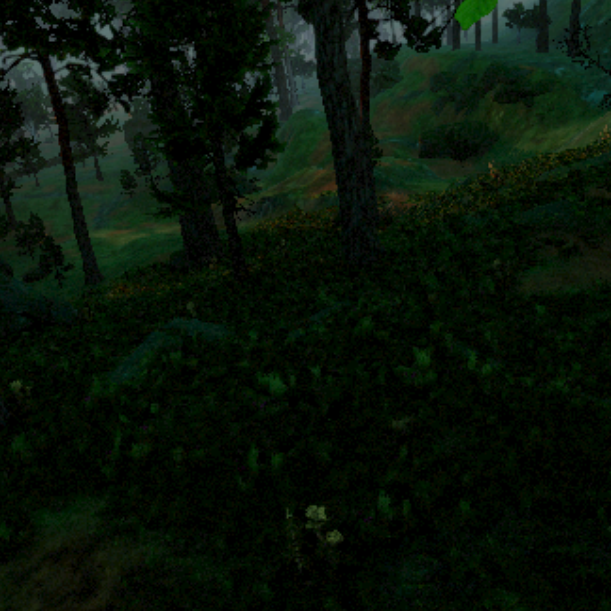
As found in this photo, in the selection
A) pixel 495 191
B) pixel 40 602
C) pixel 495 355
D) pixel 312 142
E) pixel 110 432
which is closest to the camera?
pixel 40 602

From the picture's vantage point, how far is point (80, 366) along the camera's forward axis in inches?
561

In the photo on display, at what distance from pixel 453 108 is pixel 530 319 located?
168 feet

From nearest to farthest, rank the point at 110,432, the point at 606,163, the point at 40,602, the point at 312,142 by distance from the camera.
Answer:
the point at 40,602, the point at 110,432, the point at 606,163, the point at 312,142

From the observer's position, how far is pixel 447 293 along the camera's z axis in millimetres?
13837

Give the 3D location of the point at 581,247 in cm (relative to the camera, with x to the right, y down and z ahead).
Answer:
(735, -155, 1548)

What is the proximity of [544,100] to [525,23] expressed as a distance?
2518cm

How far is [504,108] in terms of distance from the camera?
5167cm

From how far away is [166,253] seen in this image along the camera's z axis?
39674 millimetres

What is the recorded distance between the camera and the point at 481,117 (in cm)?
5426

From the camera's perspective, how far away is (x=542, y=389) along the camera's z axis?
328 inches

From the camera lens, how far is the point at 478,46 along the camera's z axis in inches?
2757

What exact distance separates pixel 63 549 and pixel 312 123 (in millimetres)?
61226

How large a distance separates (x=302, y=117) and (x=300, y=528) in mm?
64874

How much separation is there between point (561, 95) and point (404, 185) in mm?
20035

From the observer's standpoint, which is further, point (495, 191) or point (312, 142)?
point (312, 142)

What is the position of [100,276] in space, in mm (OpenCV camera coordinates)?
(-12895, -2213, 40017)

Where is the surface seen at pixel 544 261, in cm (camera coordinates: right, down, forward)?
(616, -118, 1514)

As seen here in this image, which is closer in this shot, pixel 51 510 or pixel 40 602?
pixel 40 602

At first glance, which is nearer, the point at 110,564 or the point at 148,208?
the point at 110,564

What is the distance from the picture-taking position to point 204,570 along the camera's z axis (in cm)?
656

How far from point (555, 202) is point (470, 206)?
6.07 meters

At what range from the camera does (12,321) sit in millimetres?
19641
